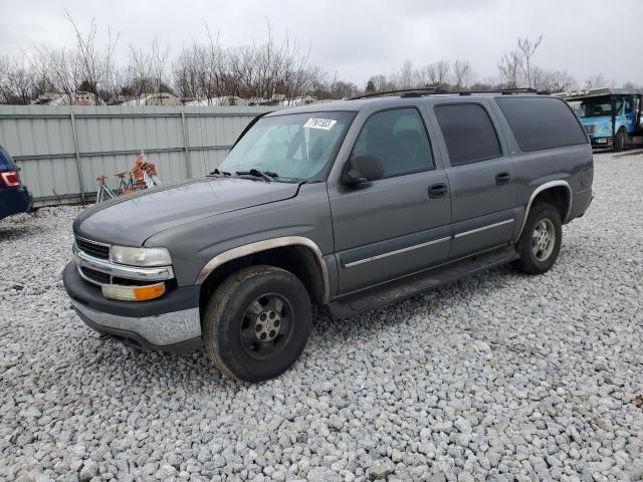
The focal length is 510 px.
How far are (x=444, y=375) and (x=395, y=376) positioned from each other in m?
0.33

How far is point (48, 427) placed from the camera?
9.85 ft

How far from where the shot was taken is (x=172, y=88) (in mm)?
18188

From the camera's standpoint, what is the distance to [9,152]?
1048 centimetres

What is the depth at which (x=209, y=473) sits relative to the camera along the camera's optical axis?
2592mm

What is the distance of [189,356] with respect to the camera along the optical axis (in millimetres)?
3828

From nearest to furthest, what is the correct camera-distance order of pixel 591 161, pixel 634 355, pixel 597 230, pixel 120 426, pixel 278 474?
pixel 278 474, pixel 120 426, pixel 634 355, pixel 591 161, pixel 597 230

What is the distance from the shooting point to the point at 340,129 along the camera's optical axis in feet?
12.5

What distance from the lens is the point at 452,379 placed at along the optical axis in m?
3.39

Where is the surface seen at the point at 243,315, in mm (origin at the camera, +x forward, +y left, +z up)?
(3184, 483, -464)

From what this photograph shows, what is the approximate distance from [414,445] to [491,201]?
2555mm

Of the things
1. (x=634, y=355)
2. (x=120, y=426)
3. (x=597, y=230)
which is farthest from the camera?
(x=597, y=230)

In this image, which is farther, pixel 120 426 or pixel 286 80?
pixel 286 80

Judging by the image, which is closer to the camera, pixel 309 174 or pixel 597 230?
pixel 309 174

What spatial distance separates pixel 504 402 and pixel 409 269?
4.22 ft

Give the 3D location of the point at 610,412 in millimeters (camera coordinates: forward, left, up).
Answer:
(2982, -1678, -995)

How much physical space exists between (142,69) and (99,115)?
5.84m

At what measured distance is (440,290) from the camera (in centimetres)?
505

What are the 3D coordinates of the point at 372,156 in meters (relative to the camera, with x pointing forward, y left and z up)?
(3.54, -0.35, 0.59)

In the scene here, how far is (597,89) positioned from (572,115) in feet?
56.3

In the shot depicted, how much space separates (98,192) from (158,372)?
27.9 feet

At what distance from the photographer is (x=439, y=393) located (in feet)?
10.6

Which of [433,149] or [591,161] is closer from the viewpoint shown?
[433,149]
